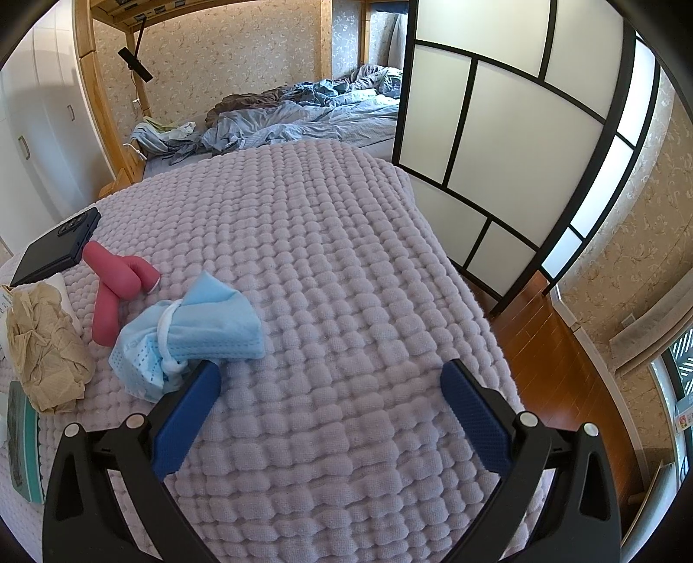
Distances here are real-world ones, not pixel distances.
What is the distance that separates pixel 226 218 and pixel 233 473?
14.1 centimetres

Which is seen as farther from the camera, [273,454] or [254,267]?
[254,267]

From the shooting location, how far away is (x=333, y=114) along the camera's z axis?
1.18m

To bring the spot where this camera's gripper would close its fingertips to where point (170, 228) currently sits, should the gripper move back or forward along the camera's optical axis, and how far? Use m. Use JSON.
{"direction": "forward", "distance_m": 0.023}

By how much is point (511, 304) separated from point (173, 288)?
1.35 m

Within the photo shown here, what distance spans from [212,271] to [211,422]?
0.08 m

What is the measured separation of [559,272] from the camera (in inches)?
39.76

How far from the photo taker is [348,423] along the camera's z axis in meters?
0.09

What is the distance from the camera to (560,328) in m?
1.00

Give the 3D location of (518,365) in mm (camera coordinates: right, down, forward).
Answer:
(793, 313, 911)

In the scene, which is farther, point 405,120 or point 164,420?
point 405,120

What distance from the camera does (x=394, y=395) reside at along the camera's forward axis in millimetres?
90

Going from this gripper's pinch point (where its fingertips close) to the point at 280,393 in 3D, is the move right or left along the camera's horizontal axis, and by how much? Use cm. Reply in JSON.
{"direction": "left", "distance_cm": 2.0}

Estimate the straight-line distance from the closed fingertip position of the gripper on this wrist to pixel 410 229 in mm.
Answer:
82

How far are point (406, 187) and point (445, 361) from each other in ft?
0.40

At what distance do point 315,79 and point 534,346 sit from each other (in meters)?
2.72

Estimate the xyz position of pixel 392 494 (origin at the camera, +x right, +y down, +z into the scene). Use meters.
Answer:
(0.020, 0.068, 0.069)

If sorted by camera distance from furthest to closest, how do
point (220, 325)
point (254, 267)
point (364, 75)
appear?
point (364, 75), point (254, 267), point (220, 325)

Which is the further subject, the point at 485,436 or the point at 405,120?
the point at 405,120

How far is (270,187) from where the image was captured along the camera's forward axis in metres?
0.17

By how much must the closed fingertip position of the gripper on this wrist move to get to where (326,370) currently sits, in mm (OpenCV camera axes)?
(-3, -7, -32)

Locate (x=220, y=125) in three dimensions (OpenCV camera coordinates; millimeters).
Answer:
(-568, -843, 1073)

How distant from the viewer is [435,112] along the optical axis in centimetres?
71.6

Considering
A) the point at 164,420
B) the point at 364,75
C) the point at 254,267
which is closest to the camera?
the point at 164,420

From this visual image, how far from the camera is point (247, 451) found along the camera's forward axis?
0.08 meters

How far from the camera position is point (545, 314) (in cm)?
104.7

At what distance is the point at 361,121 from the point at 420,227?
4.039 feet
